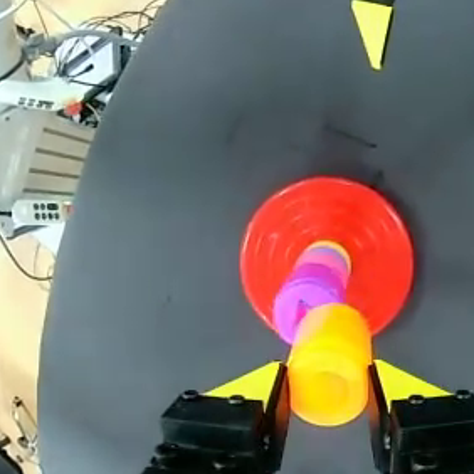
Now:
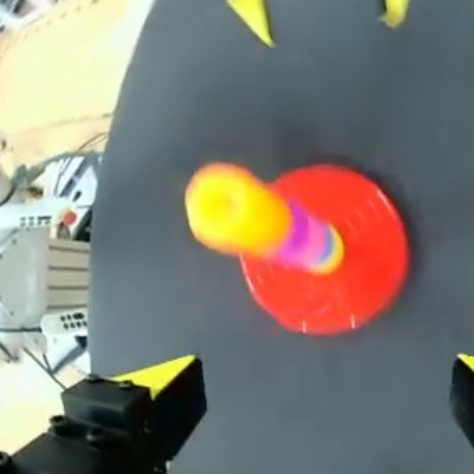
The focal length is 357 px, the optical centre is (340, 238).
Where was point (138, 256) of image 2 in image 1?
[136, 186]
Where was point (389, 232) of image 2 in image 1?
[398, 271]
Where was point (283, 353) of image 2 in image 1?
[253, 336]
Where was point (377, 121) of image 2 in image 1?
[430, 151]
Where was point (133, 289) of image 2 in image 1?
[120, 218]
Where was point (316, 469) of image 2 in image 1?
hidden
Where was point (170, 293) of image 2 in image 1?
[158, 237]
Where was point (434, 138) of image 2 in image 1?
out of view
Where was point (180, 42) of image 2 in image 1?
out of view
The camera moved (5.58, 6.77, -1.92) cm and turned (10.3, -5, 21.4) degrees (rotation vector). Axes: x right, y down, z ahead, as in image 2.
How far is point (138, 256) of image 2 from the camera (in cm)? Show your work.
In image 1: (136, 186)
Lens distortion: too large to triangulate
Depth by eye ≈ 39.7 cm
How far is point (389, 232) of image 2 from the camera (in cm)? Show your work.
In image 1: (398, 271)
Lens distortion: small
Without the rotation = (398, 271) rotated by (-10.3, 5, -21.4) degrees = (453, 306)
Disparity in y = 306 − 232 = 74 px
Pixels from centre = 306 − 238 = 68 px
Depth = (focal length × move down − pixels from centre × move ahead) ÷ disparity = (357 × 6.77 − 68 × (-1.92)) ÷ 74 = (2416.89 − (-130.56)) ÷ 74 = 2547.45 ÷ 74 = 34.4 cm
